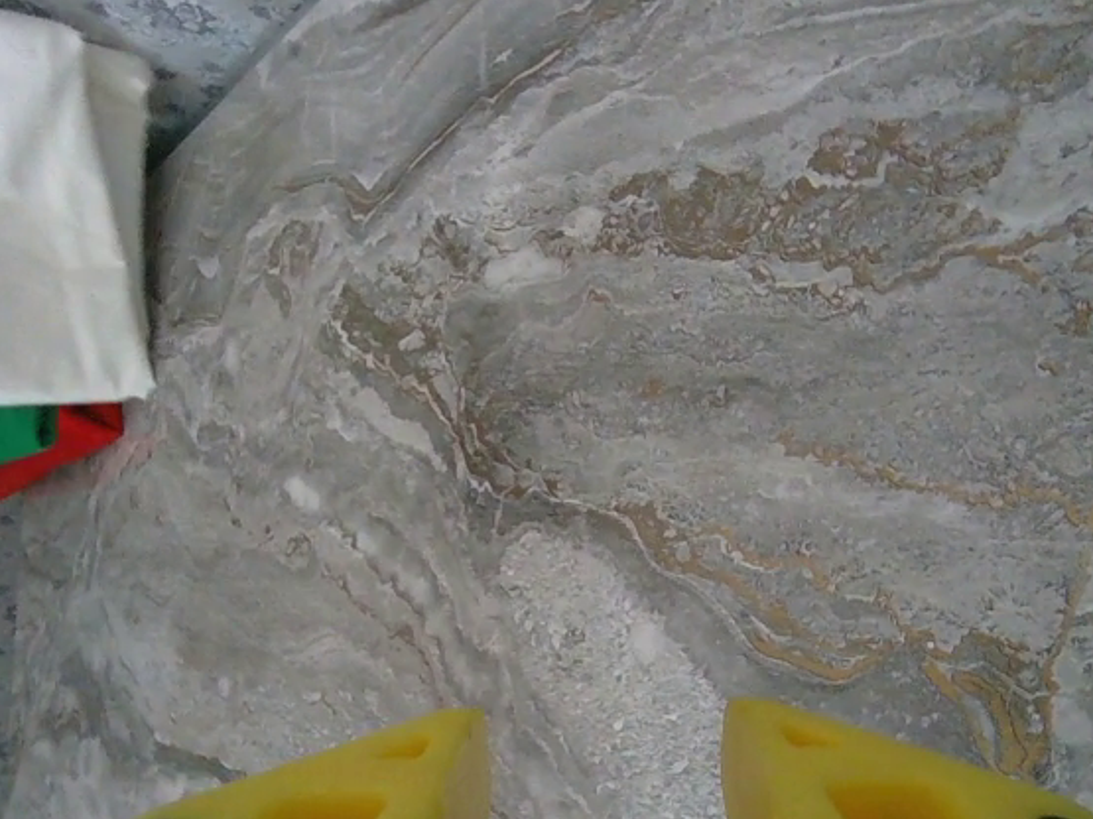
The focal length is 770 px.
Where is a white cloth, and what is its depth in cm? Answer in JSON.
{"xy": [54, 103], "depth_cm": 42.6}
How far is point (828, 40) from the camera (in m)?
0.20
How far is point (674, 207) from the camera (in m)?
0.23
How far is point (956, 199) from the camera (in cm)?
17.9
